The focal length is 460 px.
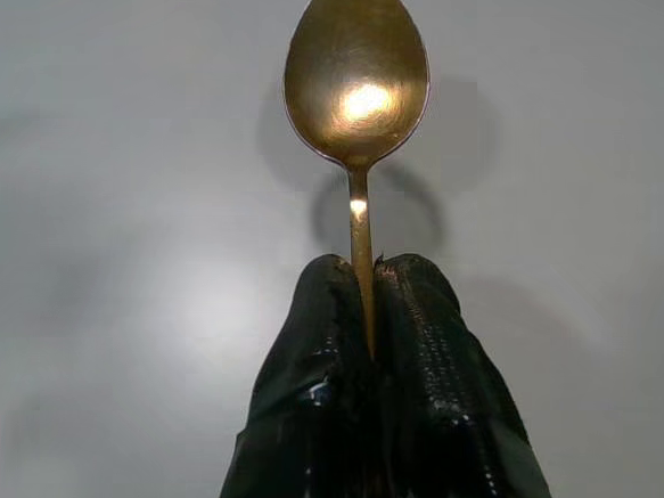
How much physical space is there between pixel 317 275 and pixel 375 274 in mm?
18

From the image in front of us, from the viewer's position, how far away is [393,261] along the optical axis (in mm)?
96

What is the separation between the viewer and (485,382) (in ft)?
0.207

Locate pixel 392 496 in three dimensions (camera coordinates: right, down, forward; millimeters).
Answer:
(8, 35, 65)

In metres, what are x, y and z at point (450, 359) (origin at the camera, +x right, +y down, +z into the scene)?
(0.017, 0.016, 0.066)

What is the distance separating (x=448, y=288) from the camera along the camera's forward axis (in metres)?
0.083

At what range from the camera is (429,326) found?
0.071 m

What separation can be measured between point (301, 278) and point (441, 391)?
3.3 cm

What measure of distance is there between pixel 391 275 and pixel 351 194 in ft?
0.102

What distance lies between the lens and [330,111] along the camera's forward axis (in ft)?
0.388

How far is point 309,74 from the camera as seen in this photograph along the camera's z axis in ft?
0.385

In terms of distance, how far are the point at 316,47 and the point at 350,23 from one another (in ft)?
0.035

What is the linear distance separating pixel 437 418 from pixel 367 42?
0.094m

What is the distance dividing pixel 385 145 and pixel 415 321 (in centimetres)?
5.9

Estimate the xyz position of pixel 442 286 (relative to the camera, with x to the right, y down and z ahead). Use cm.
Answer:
(2.0, 0.7, 8.2)

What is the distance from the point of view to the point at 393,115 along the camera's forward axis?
4.65 inches

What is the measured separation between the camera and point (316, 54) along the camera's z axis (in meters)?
0.118

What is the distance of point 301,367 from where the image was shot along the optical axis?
0.211 ft
